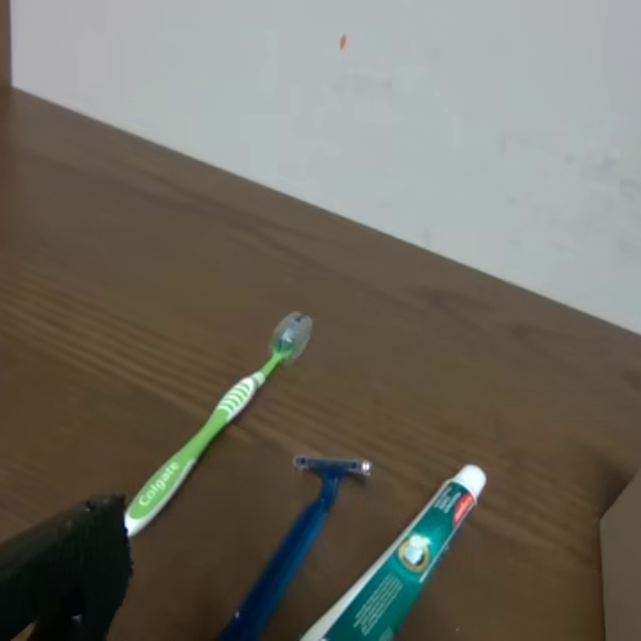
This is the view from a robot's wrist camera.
Query: Would you say the blue razor is left or right of the gripper?
Result: left
Query: Check the distance from my fingertips to the green toothbrush.
Result: 312mm
Query: how far forward along the tool axis is the blue razor relative to the finger tips
Result: 185mm
